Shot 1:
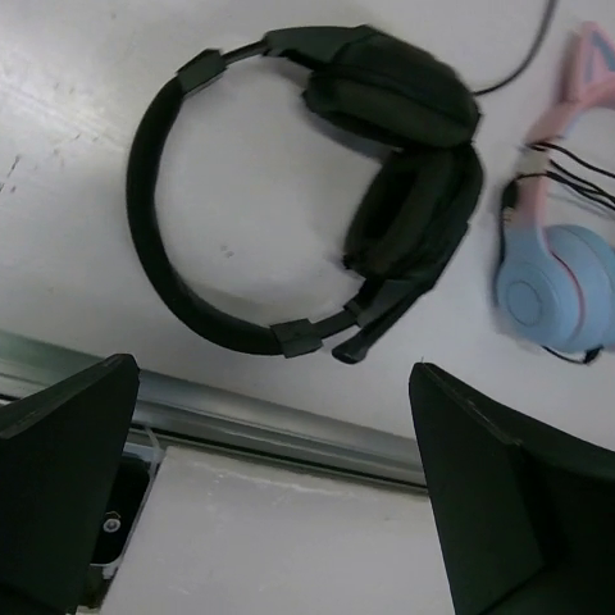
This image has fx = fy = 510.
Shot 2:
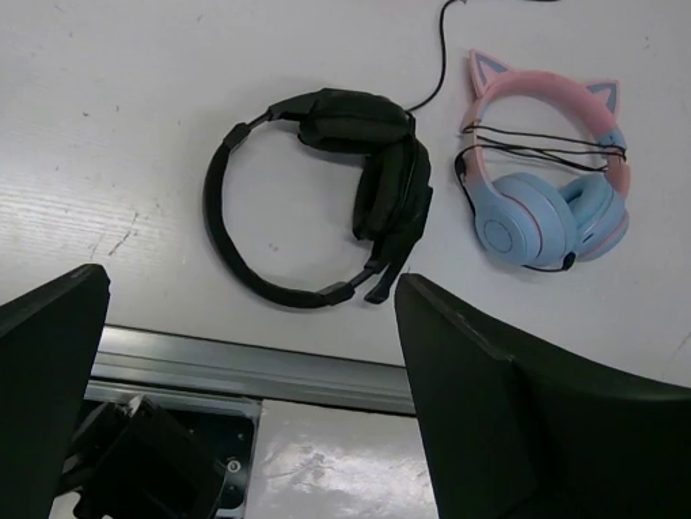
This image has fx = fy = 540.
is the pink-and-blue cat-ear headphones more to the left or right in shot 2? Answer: right
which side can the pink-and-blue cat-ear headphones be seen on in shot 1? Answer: right
